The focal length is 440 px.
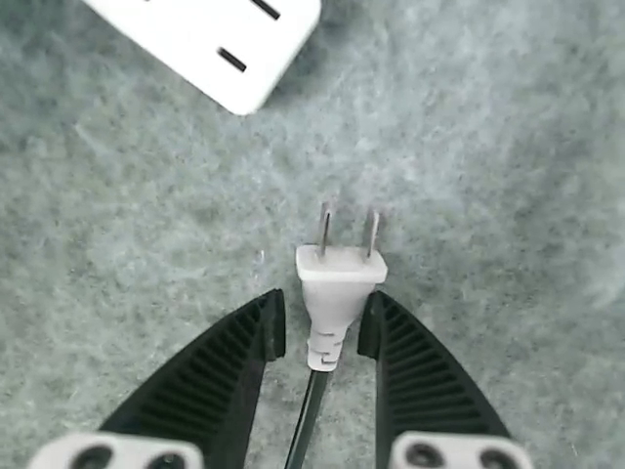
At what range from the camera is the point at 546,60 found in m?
0.112

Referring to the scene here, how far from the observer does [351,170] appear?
0.120 metres

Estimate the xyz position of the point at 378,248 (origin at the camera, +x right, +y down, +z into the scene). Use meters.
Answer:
(0.016, 0.004, 0.128)

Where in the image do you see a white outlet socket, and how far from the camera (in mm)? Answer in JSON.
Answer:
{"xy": [210, 33], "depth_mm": 90}

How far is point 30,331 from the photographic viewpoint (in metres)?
0.131

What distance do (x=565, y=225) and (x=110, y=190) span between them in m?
0.127

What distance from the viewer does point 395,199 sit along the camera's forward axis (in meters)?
0.123

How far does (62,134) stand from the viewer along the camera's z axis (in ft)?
0.372

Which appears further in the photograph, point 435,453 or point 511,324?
point 511,324

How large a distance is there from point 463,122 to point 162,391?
0.096 metres

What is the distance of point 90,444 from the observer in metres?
0.071

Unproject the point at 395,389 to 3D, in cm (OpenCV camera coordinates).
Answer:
(1.5, 3.2, 9.1)

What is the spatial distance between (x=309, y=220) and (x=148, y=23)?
0.199ft

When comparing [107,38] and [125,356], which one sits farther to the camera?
[125,356]

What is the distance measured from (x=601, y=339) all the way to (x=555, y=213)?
0.157ft

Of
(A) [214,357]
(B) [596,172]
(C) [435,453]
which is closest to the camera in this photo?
(C) [435,453]

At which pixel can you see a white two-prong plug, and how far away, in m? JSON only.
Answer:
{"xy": [339, 281], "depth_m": 0.115}

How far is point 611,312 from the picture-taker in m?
0.137

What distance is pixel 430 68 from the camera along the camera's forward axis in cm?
11.1
